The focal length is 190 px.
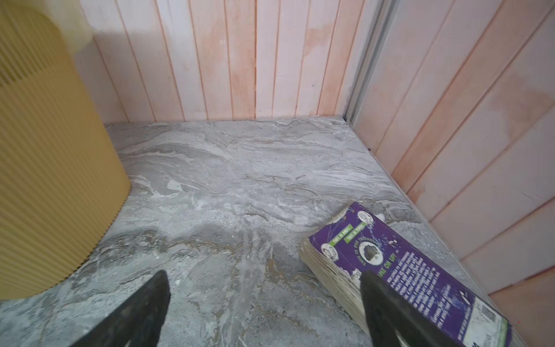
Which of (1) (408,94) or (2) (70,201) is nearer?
(2) (70,201)

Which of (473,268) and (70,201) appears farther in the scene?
(473,268)

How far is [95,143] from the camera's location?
0.26 metres

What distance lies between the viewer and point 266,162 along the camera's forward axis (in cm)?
40.7

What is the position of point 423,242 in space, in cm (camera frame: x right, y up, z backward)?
(24.1, -10.2, -29.1)

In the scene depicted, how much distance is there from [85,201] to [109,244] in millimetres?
68

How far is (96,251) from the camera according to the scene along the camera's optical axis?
26.7 cm

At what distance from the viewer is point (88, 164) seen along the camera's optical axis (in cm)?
24.8

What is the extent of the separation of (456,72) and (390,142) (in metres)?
0.17

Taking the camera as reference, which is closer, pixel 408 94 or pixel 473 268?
pixel 473 268

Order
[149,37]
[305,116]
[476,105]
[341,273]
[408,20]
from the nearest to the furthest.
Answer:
[341,273]
[476,105]
[408,20]
[149,37]
[305,116]

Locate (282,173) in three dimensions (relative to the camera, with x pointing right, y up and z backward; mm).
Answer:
(37, -6, -386)

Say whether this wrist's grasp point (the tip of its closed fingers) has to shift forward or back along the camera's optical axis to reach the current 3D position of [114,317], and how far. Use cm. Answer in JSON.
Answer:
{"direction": "back", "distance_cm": 3.2}

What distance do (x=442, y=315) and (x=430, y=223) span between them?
0.725 ft

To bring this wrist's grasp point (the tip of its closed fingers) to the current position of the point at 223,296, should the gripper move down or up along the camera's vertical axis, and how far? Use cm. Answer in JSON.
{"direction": "down", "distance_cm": 9.3}

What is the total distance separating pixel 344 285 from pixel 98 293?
0.955 ft

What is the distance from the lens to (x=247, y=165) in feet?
1.31

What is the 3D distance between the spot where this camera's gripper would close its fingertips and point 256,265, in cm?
18.1

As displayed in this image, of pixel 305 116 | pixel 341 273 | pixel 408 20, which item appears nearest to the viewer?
pixel 341 273

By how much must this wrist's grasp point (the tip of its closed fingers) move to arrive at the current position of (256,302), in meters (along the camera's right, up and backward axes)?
(-0.007, -0.098, -0.137)

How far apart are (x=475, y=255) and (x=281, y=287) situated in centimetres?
32.0

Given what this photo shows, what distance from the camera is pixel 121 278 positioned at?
24.5 cm

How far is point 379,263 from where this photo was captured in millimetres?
241

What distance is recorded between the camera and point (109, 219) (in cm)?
29.1

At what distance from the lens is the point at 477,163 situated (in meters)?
0.30

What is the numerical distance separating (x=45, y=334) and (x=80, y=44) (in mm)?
313

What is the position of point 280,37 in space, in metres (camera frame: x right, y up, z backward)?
(0.039, 0.292, -0.457)
